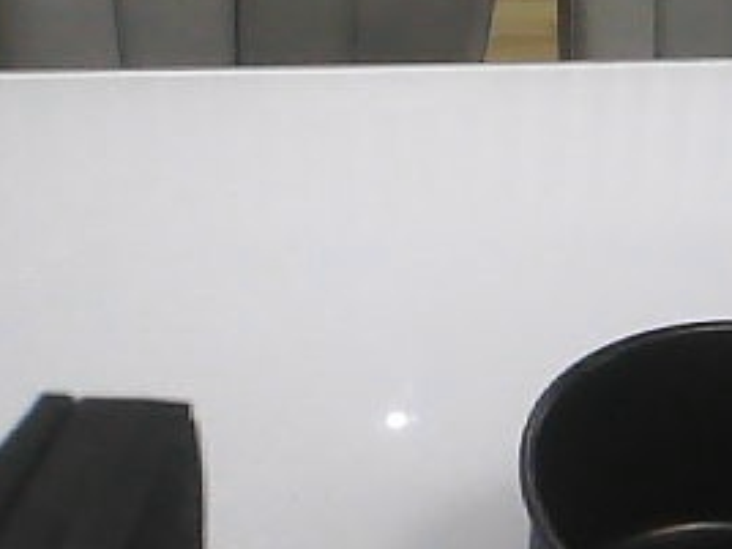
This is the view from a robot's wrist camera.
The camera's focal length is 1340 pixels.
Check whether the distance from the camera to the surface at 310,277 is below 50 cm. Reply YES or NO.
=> NO
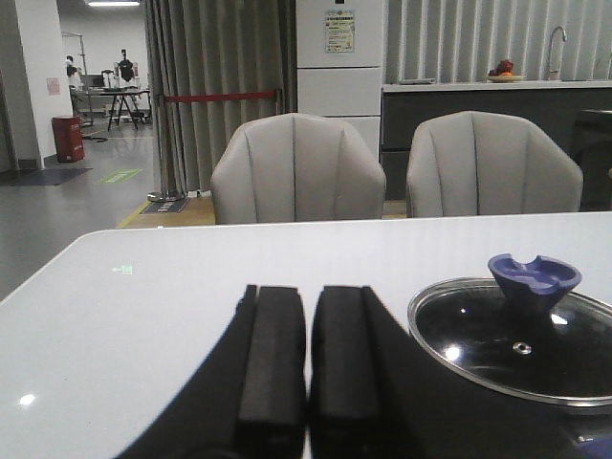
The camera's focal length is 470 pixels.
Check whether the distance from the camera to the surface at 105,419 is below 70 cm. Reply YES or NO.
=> YES
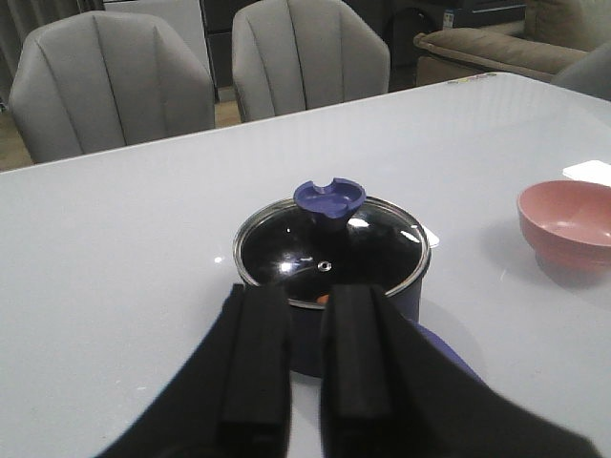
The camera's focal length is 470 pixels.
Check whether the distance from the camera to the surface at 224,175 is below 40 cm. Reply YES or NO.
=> NO
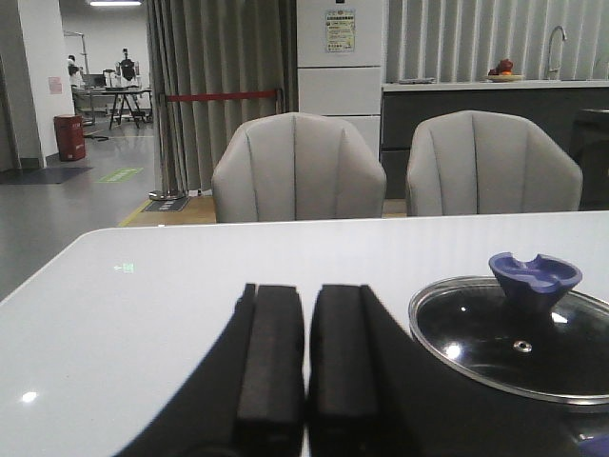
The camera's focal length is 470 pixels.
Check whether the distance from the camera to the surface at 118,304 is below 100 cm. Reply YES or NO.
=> YES
